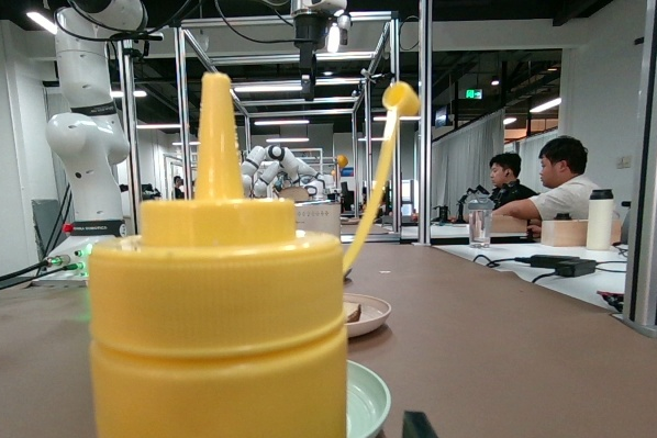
The alignment correction needed for the bottle near column 218, row 350 in the gripper's own frame is nine millimetres to the left and fifty-one millimetres up.
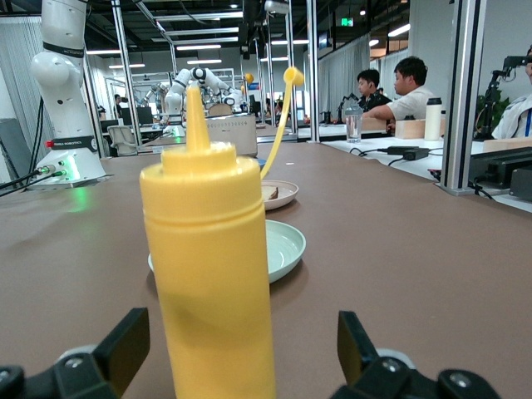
The alignment correction needed for the bottle near column 202, row 195 in the gripper's own frame is eighteen millimetres to the left and sixty-four millimetres up.
